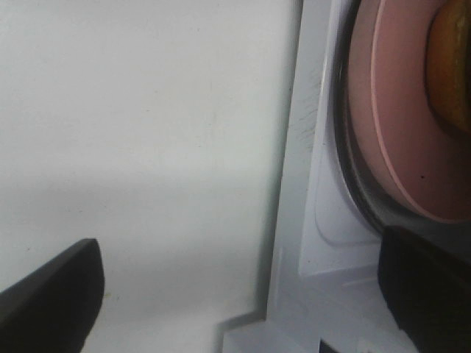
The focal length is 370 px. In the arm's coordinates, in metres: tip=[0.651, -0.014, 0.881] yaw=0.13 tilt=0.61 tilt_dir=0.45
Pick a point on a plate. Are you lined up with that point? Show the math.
Plate: pixel (397, 125)
Going straight down, the gripper lands at: (120, 185)
Gap right in the picture ≈ 0.182 m
Gap up in the picture ≈ 0.033 m
Picture right, in the arm's axes = (cos(yaw), sin(yaw)) = (cos(0.13), sin(0.13)) = (0.992, 0.130)
Picture up, in the arm's axes = (-sin(yaw), cos(yaw)) = (-0.130, 0.992)
Move = gap right · picture right + gap up · picture up = 0.182 · (0.992, 0.130) + 0.033 · (-0.130, 0.992) = (0.176, 0.056) m
Target = tip + move = (0.651, -0.014) + (0.176, 0.056) = (0.827, 0.042) m
Distance to move = √(0.176² + 0.056²) = 0.185 m
Lined up (within 0.02 m)? 0.185 ≥ 0.02, so no
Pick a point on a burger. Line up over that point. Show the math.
Burger: pixel (453, 66)
Going straight down, the gripper lands at: (120, 185)
Gap right in the picture ≈ 0.200 m
Gap up in the picture ≈ 0.074 m
Picture right, in the arm's axes = (cos(yaw), sin(yaw)) = (cos(0.13), sin(0.13)) = (0.992, 0.130)
Picture up, in the arm's axes = (-sin(yaw), cos(yaw)) = (-0.130, 0.992)
Move = gap right · picture right + gap up · picture up = 0.200 · (0.992, 0.130) + 0.074 · (-0.130, 0.992) = (0.189, 0.099) m
Target = tip + move = (0.651, -0.014) + (0.189, 0.099) = (0.840, 0.085) m
Distance to move = √(0.189² + 0.099²) = 0.213 m
Lined up before moving (within 0.02 m)? 0.213 ≥ 0.02, so no
